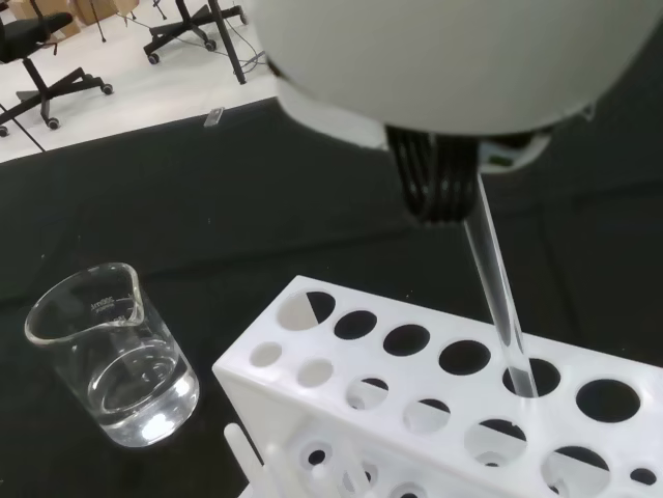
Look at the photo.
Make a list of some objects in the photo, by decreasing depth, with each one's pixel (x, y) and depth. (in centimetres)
- black office chair: [162, 35], 379.7 cm
- black office chair: [19, 39], 321.5 cm
- glass beaker: [97, 327], 34.2 cm
- white test tube rack: [340, 392], 27.2 cm

